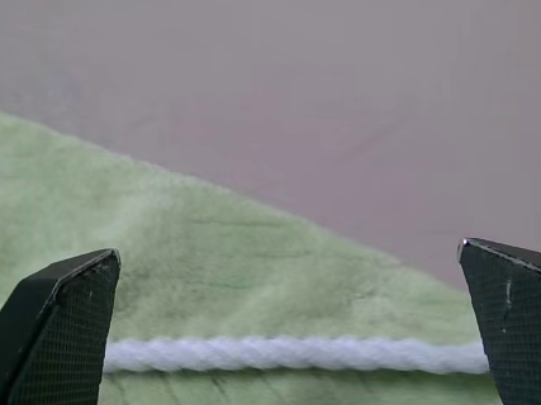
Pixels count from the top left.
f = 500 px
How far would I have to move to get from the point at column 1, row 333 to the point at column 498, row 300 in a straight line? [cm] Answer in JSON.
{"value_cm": 8.0}

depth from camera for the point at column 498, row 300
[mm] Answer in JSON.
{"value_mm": 89}

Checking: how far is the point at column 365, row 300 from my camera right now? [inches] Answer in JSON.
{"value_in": 6.6}

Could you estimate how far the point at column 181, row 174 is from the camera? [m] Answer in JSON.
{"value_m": 0.210}

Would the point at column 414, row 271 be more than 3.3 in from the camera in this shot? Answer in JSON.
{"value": true}

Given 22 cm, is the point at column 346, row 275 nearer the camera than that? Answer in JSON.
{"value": true}

